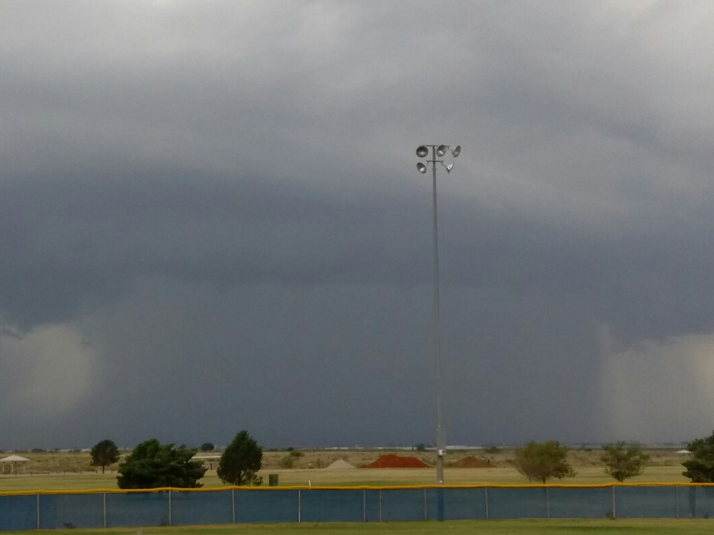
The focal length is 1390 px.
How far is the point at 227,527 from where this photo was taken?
173ft

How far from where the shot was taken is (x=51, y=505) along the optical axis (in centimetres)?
5025

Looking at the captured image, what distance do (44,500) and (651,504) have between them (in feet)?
88.0

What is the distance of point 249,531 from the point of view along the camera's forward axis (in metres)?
50.3

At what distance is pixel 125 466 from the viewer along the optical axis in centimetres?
7455

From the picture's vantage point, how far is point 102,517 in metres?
51.5

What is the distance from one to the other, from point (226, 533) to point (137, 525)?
16.8 ft

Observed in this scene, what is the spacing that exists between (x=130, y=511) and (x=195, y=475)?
22.7 m

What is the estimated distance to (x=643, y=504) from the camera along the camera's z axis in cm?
6155

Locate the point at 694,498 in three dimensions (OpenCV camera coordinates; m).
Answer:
(14.69, 10.12, 62.11)

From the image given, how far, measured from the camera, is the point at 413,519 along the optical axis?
57774mm

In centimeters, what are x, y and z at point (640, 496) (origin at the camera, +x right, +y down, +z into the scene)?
(1225, 994, 6157)

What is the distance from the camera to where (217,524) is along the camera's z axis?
178 feet

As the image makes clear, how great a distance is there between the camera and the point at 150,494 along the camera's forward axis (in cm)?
5300

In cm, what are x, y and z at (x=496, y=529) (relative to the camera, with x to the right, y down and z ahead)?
(515, 975, 5228)

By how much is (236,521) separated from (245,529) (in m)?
3.14
